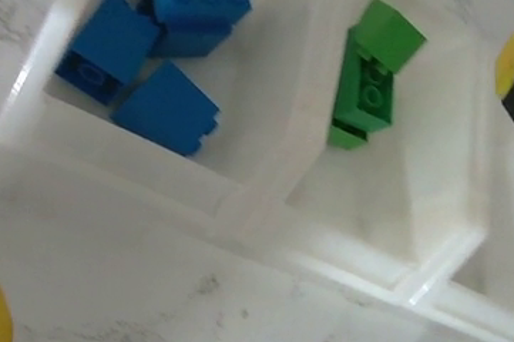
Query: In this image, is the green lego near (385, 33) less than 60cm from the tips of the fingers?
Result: yes
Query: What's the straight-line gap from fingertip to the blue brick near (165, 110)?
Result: about 19.3cm
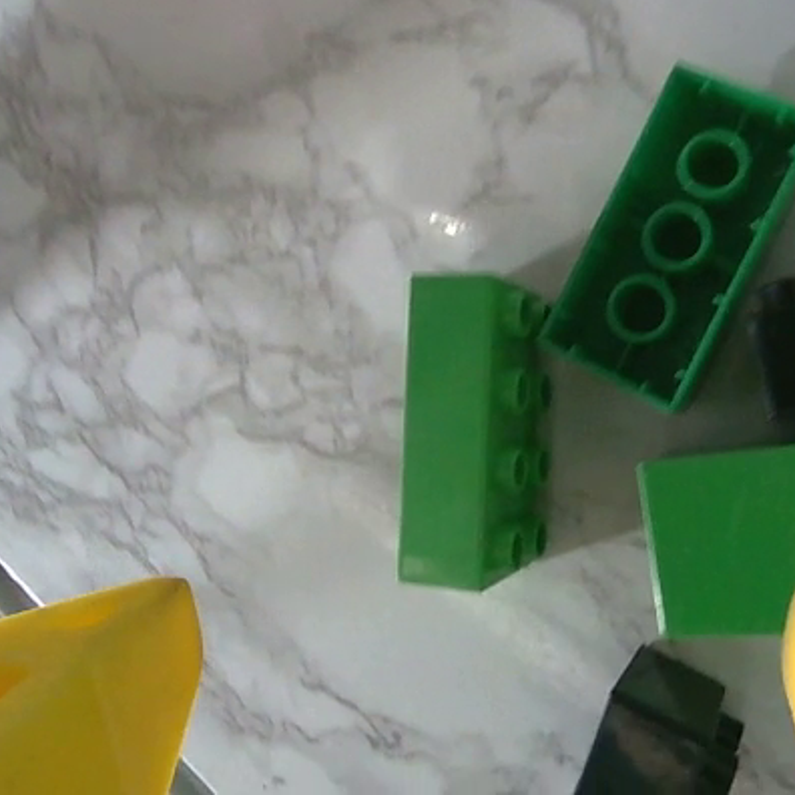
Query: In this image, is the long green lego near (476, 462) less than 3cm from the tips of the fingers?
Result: no
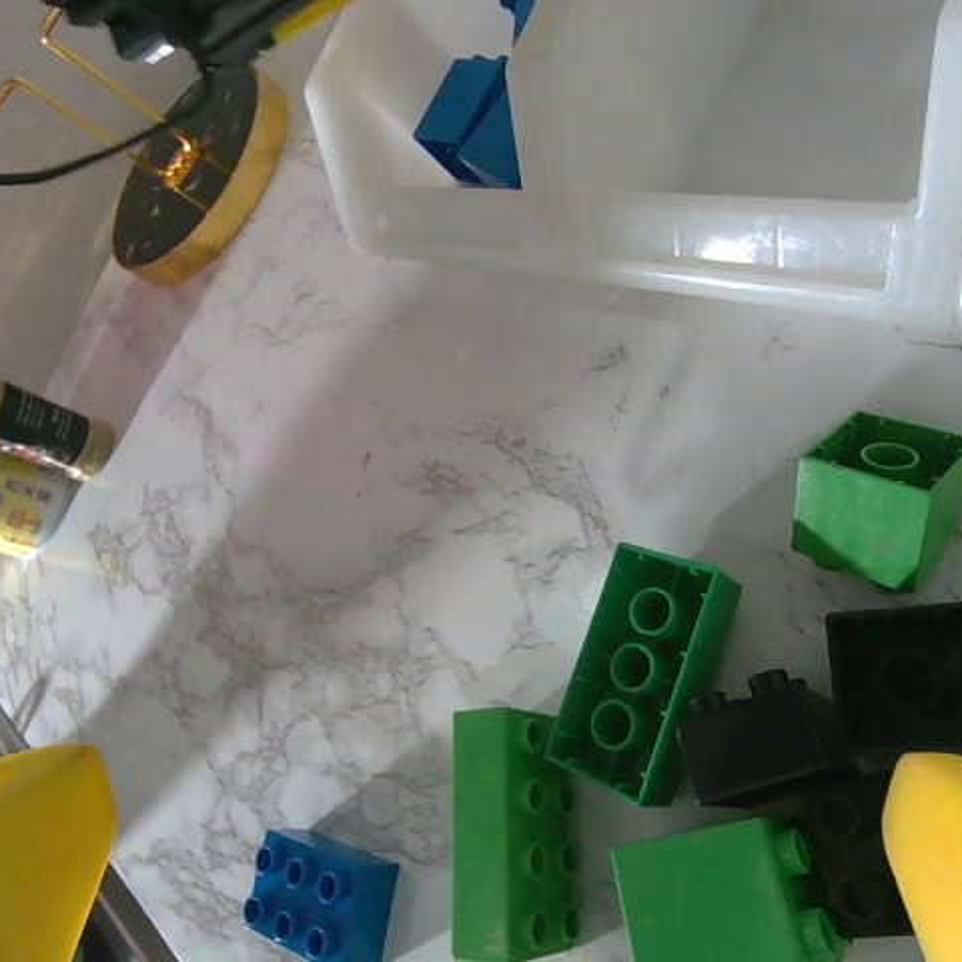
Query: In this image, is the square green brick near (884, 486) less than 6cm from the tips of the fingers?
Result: no
